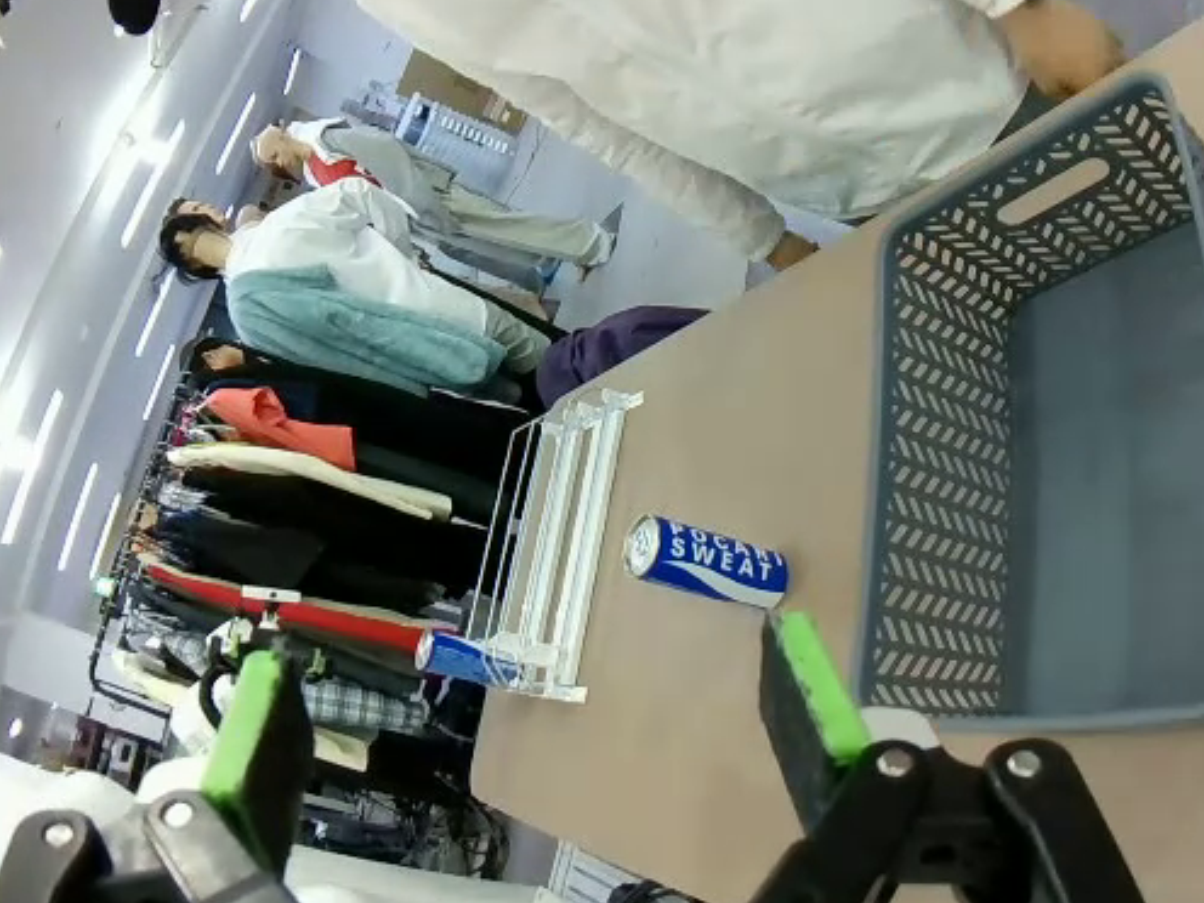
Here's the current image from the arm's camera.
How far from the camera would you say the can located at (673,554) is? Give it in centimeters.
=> 64.9
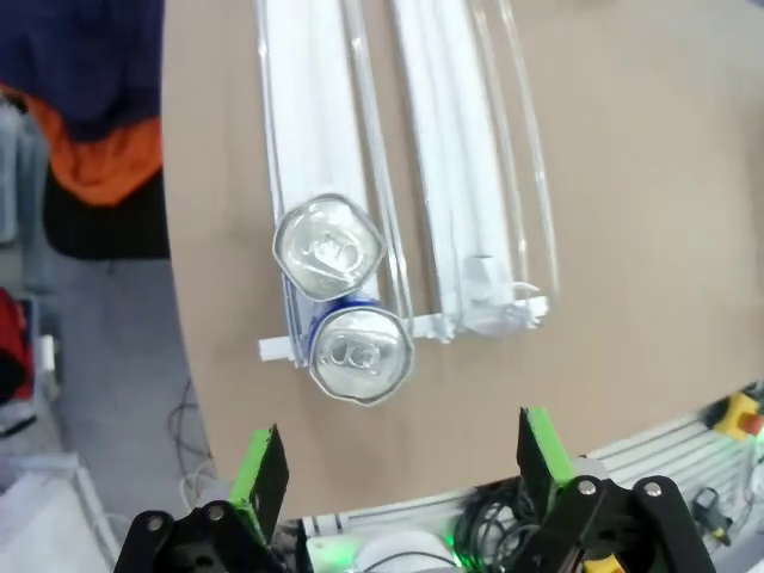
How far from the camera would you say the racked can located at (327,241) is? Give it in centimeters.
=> 20.6
